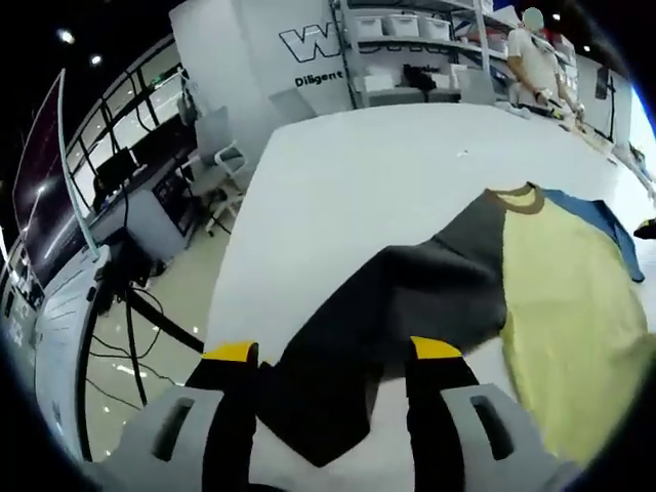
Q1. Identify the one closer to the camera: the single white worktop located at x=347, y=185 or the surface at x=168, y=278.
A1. the single white worktop located at x=347, y=185

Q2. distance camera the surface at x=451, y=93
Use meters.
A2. 1.590 m

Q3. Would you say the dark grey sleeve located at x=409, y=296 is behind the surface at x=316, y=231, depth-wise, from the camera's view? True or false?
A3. false

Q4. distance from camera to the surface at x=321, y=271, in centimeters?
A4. 23.9 cm

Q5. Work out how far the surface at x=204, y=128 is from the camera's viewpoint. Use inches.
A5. 57.3 in

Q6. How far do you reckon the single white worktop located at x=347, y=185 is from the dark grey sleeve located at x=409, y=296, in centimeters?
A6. 23.1 cm

